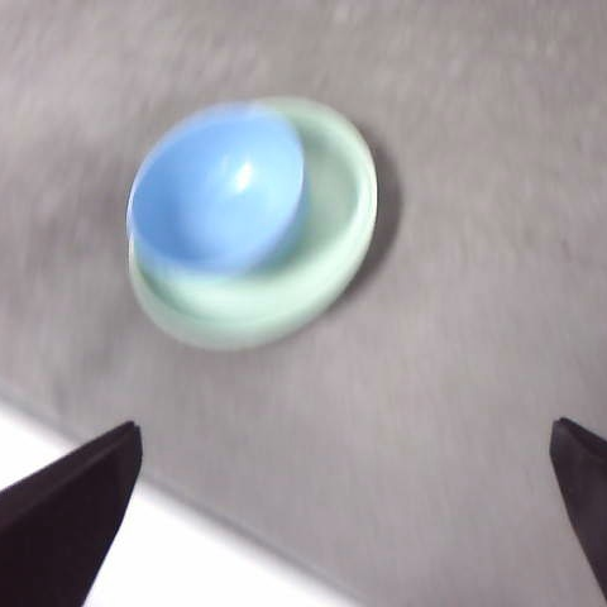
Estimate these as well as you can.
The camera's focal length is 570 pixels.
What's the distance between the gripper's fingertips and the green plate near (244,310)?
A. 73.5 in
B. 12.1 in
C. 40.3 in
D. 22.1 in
B. 12.1 in
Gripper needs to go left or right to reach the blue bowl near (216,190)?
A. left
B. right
A. left
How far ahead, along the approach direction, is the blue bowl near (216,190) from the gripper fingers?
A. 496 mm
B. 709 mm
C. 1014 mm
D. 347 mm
D. 347 mm
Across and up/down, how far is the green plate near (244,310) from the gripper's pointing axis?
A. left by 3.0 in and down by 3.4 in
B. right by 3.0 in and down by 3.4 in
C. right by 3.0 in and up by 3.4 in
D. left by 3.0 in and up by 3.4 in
A. left by 3.0 in and down by 3.4 in
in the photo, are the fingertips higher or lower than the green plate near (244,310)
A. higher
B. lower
B. lower
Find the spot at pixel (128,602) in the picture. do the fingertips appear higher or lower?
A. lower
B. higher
B. higher
